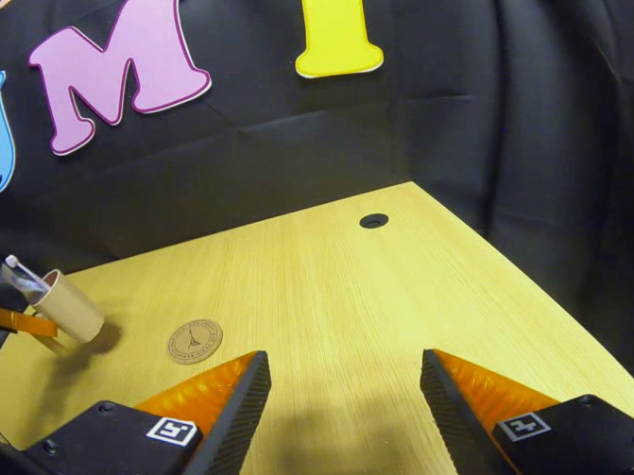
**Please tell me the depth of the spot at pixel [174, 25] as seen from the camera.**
about 0.361m

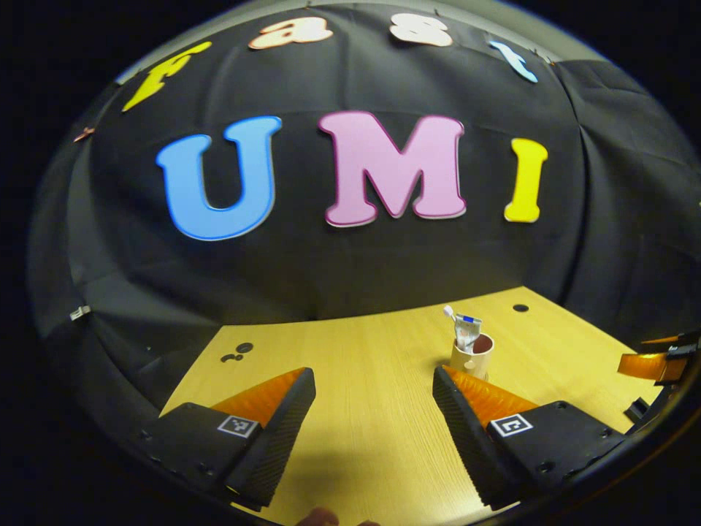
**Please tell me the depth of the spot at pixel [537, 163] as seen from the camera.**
about 0.487m

